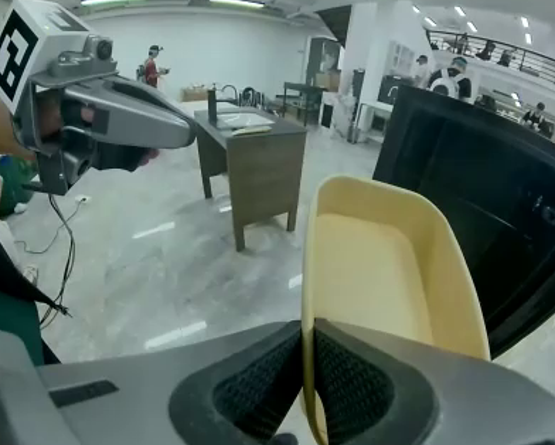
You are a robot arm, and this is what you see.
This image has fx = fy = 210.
How far from the camera would you say the point at 322,77 is? (Unit: feet)
It's about 12.7 ft away.
How far is the point at 245,322 from where the picture was taken? (Unit: feet)
Approximately 3.5 ft.
what is distance of the point at 189,150 to the camera
(Unit: feet)
Roughly 9.4 ft.
How far does the camera sit from the point at 211,237? (Unit: feet)
About 5.1 ft from the camera.
The point at 374,26 — depth? (Unit: feet)
The depth is 8.2 ft.
between the point at 186,153 and the point at 259,306 which is further from camera
The point at 186,153 is the more distant one.
Between the point at 245,322 and the point at 259,306, how far is it? (Unit: feet)
Roughly 0.4 ft in a straight line.
